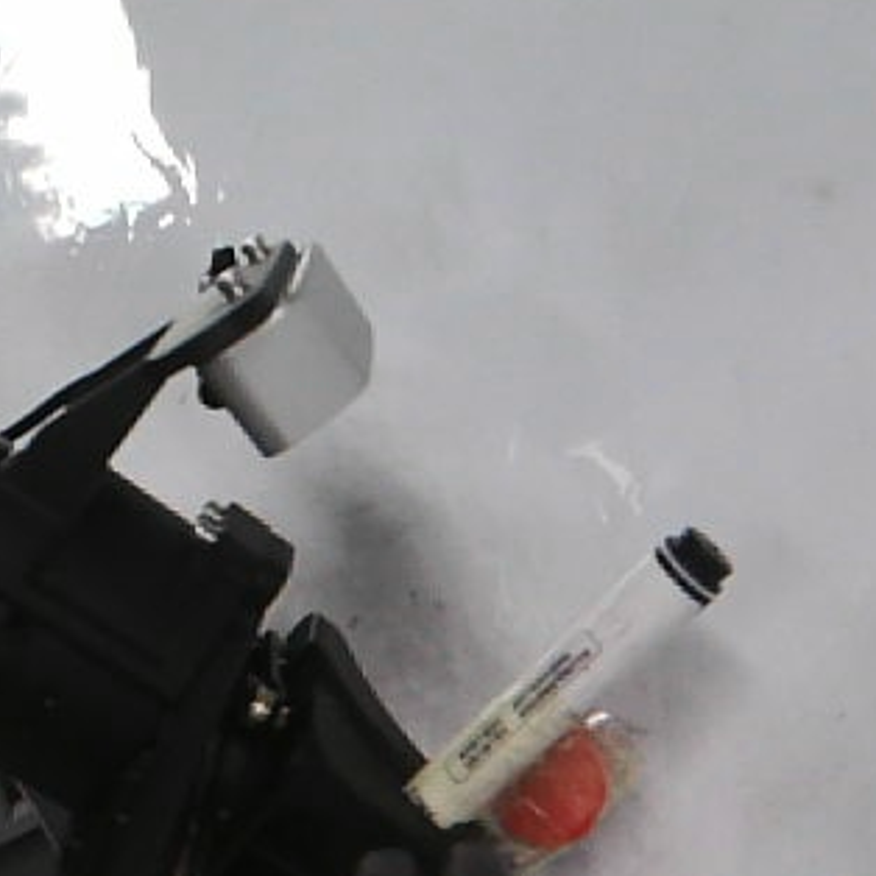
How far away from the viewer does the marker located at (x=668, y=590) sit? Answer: 26.4 centimeters
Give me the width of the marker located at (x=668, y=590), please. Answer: 1.4 centimeters
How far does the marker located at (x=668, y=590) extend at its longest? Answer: 8.1 centimeters
